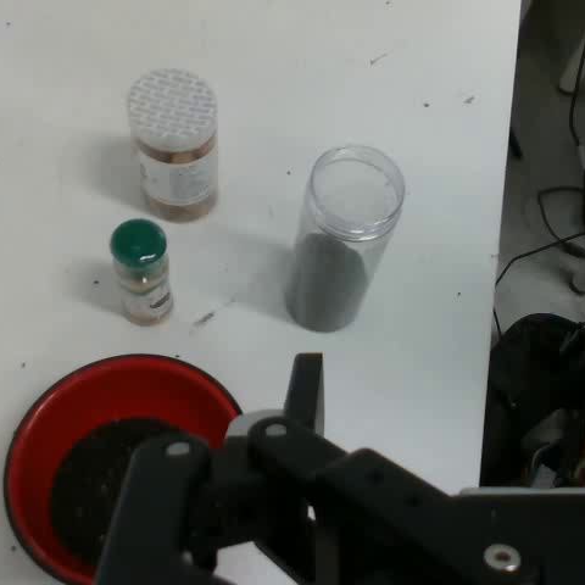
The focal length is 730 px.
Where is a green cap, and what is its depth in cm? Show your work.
Pixel: (138, 243)
Endpoints: (110, 243), (166, 243)
Size in the image = 166 - 110 = 56 px
True size ≈ 3.6 cm
Distance = focal length · true size / size in the image = 730 · 3.6 / 56 = 46.9 cm
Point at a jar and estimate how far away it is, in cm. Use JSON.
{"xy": [173, 110], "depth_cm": 53.8}
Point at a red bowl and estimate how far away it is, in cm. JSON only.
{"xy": [124, 386], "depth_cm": 52.5}
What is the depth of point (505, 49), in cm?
77.3
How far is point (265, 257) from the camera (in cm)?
63.0
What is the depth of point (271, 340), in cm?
60.1
